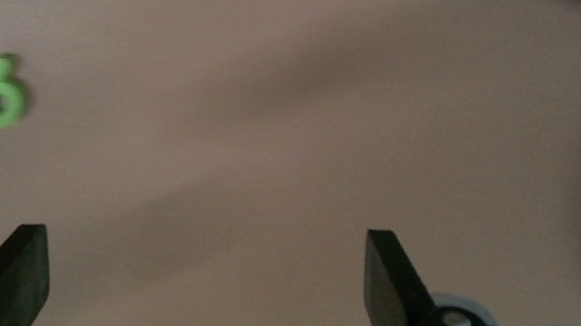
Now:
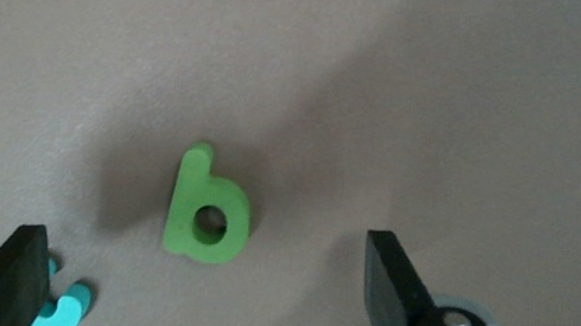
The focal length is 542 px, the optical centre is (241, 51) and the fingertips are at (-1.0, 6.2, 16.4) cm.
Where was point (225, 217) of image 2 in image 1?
[5, 103]
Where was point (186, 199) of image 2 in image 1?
out of view
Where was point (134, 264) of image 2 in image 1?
out of view
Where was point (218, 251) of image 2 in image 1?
out of view
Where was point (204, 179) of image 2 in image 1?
out of view
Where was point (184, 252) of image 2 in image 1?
out of view
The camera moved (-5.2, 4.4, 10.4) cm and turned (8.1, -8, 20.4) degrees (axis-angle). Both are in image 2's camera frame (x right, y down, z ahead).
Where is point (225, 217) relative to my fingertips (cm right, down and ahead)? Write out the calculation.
In image 1: (5, 103)
Lens distortion: small
Corrected for the turn = (5, 103) rotated by (-8.1, 8, -20.4) degrees = (128, 242)
Disparity in x = 128 − 225 = -97 px
Pixels from centre = 128 − 241 = -113 px
Depth = (focal length × move right − pixels from centre × move ahead) ÷ disparity = (542 × (-5.2) − (-113) × 10.4) ÷ (-97) = (-2818.4 − (-1175.2)) ÷ (-97) = -1643.2 ÷ (-97) = 16.9 cm
Right of the camera = (x − centre x) × depth ÷ focal length = (225 − 241) × 16.9 ÷ 542 = -0.5 cm
Down from the camera = (y − centre y) × depth ÷ focal length = (217 − 51) × 16.9 ÷ 542 = 5.2 cm
Offset = (right, down, depth) − fingertips = (-0.5, 5.2, 16.9) − (-1.0, 6.2, 16.4) = (0.5, -1.0, 0.5) cm
Would closing now pinch that exact spot? maybe
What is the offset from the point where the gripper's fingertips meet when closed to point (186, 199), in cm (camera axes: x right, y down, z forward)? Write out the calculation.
In image 1: out of view, so can't triangulate
Estimated depth ≈ 16.1 cm
Right of the camera = (x − centre x) × depth ÷ focal length = (186 − 241) × 16.1 ÷ 542 = -1.6 cm
Down from the camera = (y − centre y) × depth ÷ focal length = (199 − 51) × 16.1 ÷ 542 = 4.4 cm
Offset = (right, down, depth) − fingertips = (-1.6, 4.4, 16.1) − (-1.0, 6.2, 16.4) = (-0.6, -1.8, -0.3) cm
Would closing now pinch that exact spot? no
